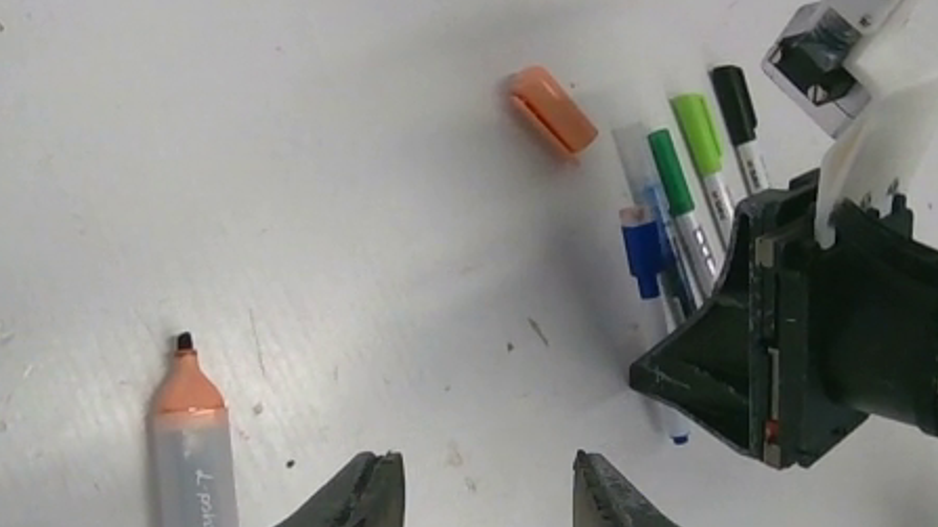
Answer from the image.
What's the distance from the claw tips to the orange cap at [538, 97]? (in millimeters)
237 mm
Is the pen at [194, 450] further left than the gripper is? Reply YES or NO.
YES
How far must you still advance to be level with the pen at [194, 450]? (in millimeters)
65 mm
